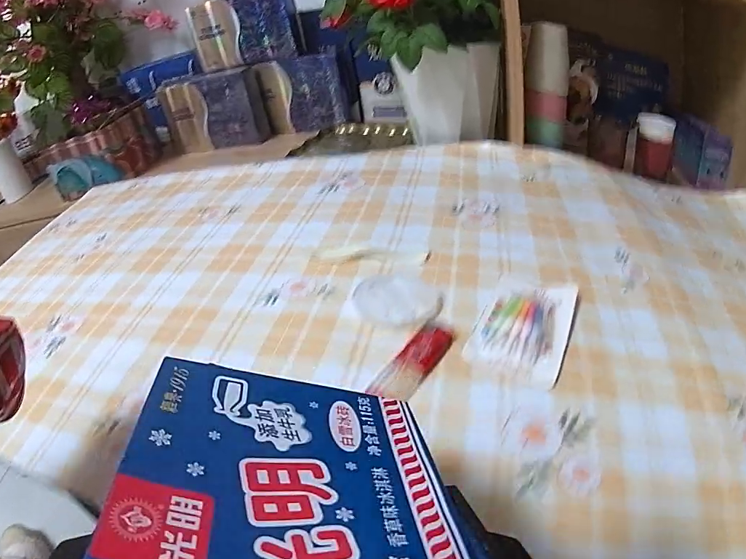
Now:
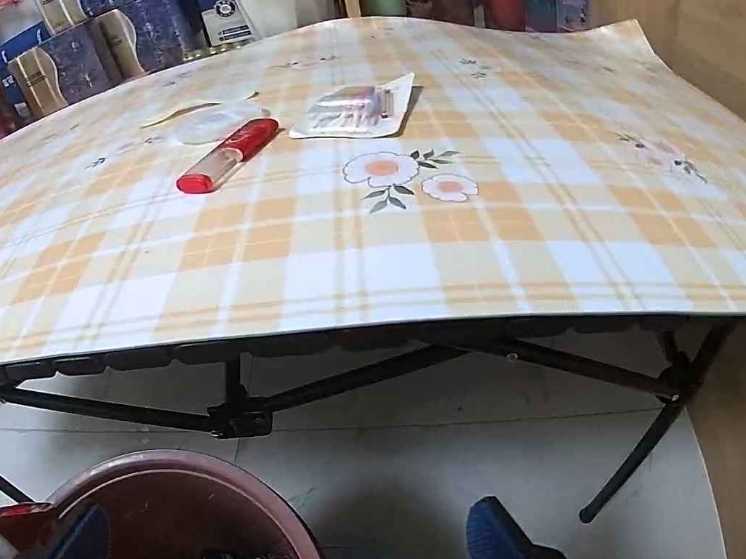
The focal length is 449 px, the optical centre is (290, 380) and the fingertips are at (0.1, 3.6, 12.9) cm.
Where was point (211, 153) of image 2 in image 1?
[396, 362]
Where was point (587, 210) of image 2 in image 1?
[672, 515]
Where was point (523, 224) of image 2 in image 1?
[621, 528]
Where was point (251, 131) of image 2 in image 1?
[432, 343]
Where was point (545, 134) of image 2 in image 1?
[668, 399]
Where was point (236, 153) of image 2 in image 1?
[419, 371]
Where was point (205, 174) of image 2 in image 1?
[394, 399]
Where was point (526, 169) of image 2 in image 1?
[643, 454]
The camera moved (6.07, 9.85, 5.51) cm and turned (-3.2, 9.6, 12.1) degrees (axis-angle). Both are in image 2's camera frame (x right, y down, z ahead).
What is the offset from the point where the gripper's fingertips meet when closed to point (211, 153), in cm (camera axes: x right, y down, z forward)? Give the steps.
Match in image 1: (396, 362)
Lens distortion: too large to triangulate
Depth: about 23.6 cm
Right of the camera: about -4.6 cm
Down from the camera: about -13.3 cm
Offset = (right, down, depth) - fingertips = (-4.6, -13.3, 23.6) - (0.1, 3.6, 12.9) = (-4.7, -16.9, 10.7) cm
If I closed now, would that point be between the fingertips? no
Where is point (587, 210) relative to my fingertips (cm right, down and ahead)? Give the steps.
Match in image 1: (672, 515)
Lens distortion: too large to triangulate
Depth: about 16.1 cm
Right of the camera: about 13.6 cm
Down from the camera: about -7.8 cm
Offset = (right, down, depth) - fingertips = (13.6, -7.8, 16.1) - (0.1, 3.6, 12.9) = (13.5, -11.4, 3.2) cm
If I closed now, would that point be between the fingertips? no
